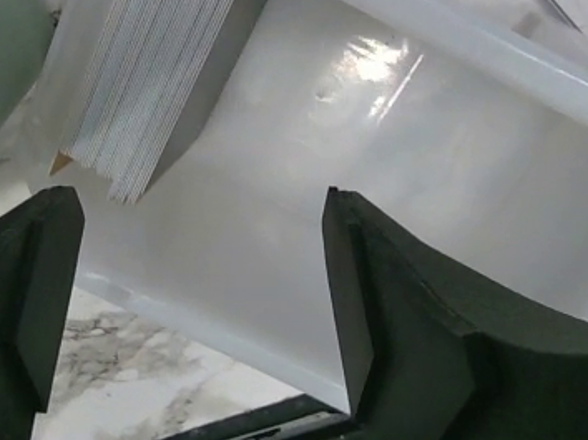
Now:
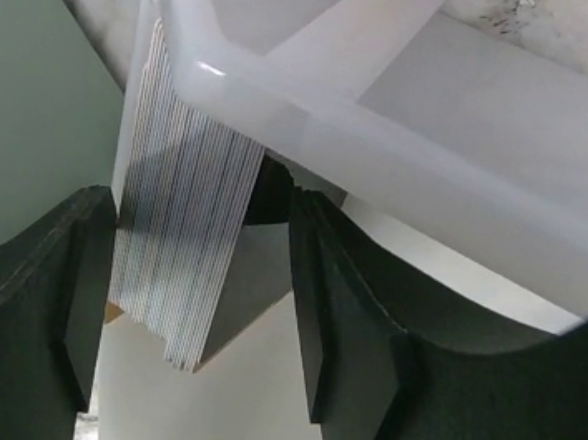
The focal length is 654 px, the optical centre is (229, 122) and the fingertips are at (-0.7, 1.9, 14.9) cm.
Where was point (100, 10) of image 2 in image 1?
out of view
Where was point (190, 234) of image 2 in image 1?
[157, 73]
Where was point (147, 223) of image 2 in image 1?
[115, 70]
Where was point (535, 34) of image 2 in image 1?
out of view
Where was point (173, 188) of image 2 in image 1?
[149, 33]
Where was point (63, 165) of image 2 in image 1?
[10, 40]
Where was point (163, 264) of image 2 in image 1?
[124, 106]
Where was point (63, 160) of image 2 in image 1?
[10, 36]
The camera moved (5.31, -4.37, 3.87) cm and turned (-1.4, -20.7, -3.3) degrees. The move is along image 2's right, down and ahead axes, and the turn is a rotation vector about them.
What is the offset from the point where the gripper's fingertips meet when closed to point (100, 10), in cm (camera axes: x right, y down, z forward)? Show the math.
Same point in image 1: out of view, so can't triangulate
Depth ≈ 20.2 cm
Right of the camera = (x − centre x) × depth ÷ focal length = (100 − 229) × 20.2 ÷ 654 = -4.0 cm
Down from the camera = (y − centre y) × depth ÷ focal length = (10 − 122) × 20.2 ÷ 654 = -3.5 cm
From the fingertips = (right, down, depth) − fingertips = (-4.0, -3.5, 20.2) − (-0.7, 1.9, 14.9) = (-3.3, -5.4, 5.3) cm
Between the fingers? no
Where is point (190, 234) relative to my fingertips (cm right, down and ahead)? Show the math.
Same point in image 1: (157, 73)
Lens distortion: small
With the camera's turn undone = (157, 73) rotated by (1.4, 20.7, 3.3) degrees = (401, 58)
Shift in x = 401 − 190 = 211 px
Pixels from centre = 401 − 229 = 172 px
Depth = (focal length × move right − pixels from centre × move ahead) ÷ shift = (654 × 5.31 − 172 × 3.87) ÷ 211 = (3472.74 − 665.64) ÷ 211 = 2807.1 ÷ 211 = 13.3 cm
Right of the camera = (x − centre x) × depth ÷ focal length = (190 − 229) × 13.3 ÷ 654 = -0.8 cm
Down from the camera = (y − centre y) × depth ÷ focal length = (234 − 122) × 13.3 ÷ 654 = 2.3 cm
From the fingertips = (right, down, depth) − fingertips = (-0.8, 2.3, 13.3) − (-0.7, 1.9, 14.9) = (-0.1, 0.4, -1.6) cm
Between the fingers? yes
